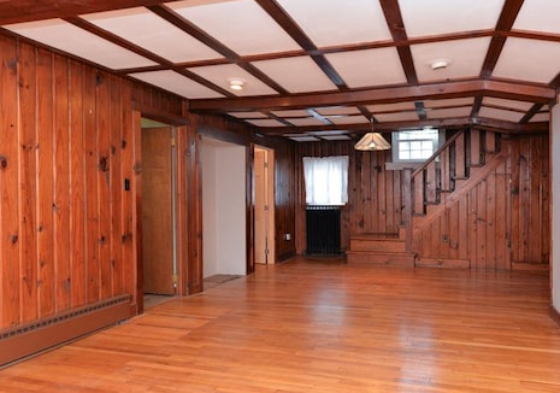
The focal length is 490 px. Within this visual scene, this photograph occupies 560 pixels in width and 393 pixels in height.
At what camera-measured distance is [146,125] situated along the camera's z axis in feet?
19.1

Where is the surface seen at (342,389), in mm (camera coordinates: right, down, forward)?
(376, 1171, 2954)

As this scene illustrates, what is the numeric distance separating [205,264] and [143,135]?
7.83ft

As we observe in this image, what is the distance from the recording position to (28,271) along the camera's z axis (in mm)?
3478

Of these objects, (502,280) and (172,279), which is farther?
(502,280)

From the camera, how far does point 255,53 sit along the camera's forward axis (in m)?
3.84

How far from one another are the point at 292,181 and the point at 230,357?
254 inches

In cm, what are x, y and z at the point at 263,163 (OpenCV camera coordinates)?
(-30, -58, 861)

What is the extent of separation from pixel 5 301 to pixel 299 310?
9.20 feet

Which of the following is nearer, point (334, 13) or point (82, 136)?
point (334, 13)

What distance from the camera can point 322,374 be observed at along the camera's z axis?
10.6ft

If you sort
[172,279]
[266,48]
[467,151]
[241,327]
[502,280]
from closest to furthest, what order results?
[266,48] → [241,327] → [172,279] → [502,280] → [467,151]

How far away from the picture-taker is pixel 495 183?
27.3ft

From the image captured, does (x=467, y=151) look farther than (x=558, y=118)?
Yes

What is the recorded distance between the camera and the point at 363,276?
7.29 meters

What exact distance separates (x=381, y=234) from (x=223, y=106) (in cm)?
485

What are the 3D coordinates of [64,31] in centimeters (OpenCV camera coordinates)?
(-146, -111, 327)

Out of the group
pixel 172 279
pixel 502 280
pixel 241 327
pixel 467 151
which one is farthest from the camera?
pixel 467 151

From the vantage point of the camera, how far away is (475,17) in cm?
309

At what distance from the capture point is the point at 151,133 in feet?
18.8

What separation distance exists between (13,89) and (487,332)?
4241 millimetres

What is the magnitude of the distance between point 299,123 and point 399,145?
8.86ft

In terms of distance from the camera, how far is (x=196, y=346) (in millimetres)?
3793
